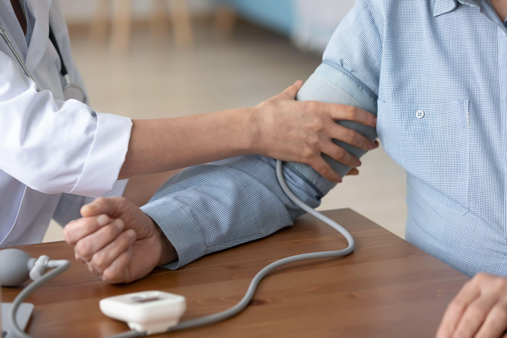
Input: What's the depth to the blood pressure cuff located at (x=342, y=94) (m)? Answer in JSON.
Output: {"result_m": 0.846}
